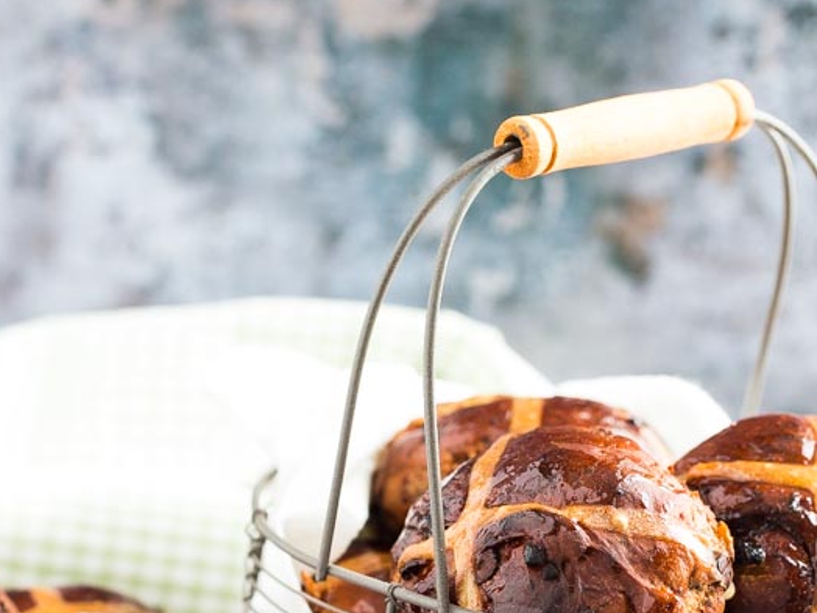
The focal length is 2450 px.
* **the wooden basket handle aperture needed:** 0.6 in
* **3D dist the curved metal handle bar near (429, 379) to the wooden basket handle near (629, 128):** 3.4 in
* **the wooden basket handle depth estimate:** 24.2 in
